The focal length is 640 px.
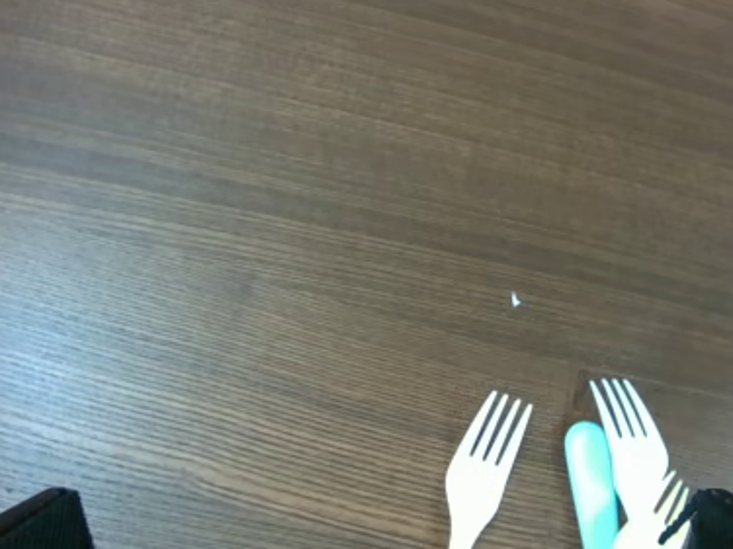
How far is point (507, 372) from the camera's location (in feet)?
0.997

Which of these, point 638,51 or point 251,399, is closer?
point 251,399

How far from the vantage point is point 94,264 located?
0.303m

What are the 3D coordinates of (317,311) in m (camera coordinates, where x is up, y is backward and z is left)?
(-0.018, -0.306, 0.023)

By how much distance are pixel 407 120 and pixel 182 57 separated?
12.5 cm

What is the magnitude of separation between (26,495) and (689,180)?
14.45 inches

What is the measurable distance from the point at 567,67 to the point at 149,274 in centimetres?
26.2

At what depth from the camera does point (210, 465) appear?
0.906 ft

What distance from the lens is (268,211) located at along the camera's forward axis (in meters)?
0.321

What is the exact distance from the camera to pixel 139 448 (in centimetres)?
27.6

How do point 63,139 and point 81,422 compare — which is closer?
point 81,422

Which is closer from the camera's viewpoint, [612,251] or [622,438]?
[622,438]

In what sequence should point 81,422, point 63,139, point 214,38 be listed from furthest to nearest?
point 214,38 > point 63,139 > point 81,422

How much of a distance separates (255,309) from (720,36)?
13.25 inches

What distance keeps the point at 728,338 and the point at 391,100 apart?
22.0 cm

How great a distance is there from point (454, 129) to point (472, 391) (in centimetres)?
14.4

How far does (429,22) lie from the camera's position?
1.228 ft

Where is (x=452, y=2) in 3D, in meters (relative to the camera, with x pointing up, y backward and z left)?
(0.162, -0.381, -0.052)

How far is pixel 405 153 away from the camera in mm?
341

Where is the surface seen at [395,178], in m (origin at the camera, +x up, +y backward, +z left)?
(0.050, -0.335, -0.016)

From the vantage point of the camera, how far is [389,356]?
30.1 centimetres

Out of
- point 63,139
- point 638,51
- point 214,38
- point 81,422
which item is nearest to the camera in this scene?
point 81,422

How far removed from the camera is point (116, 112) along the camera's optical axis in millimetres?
333
